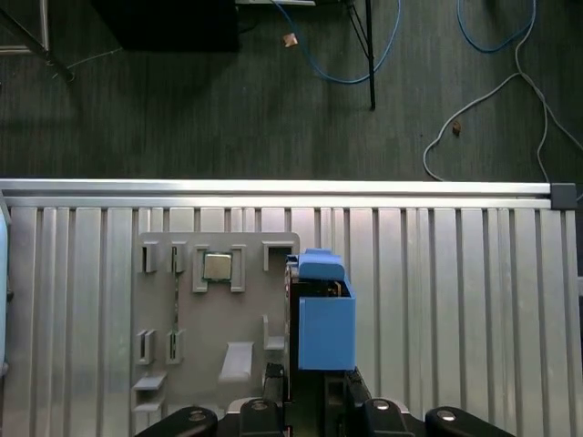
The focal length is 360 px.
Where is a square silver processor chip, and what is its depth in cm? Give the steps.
Pixel: (217, 263)
Edge pixels: (216, 280), (218, 253)
Size in the image = sqrt((218 - 216)**2 + (280 - 253)**2) = 27 px
Actual size ~ 3.4 cm
Distance from the camera = focal length * actual size / size in the image = 360 * 3.4 / 27 = 45.3 cm
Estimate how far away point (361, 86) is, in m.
1.35
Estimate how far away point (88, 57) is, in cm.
126.1
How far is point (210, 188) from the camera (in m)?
0.47
